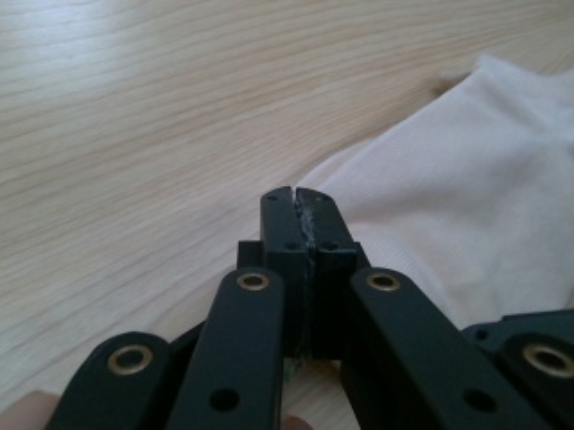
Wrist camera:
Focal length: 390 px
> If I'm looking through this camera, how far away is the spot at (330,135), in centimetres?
about 15.1 cm
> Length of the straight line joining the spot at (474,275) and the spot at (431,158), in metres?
about 0.046 m
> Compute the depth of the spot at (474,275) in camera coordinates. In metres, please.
about 0.127 m
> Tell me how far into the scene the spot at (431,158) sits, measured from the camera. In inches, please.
about 5.9 in
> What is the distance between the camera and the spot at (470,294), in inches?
about 4.8 in
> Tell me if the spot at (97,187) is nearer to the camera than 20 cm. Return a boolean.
true
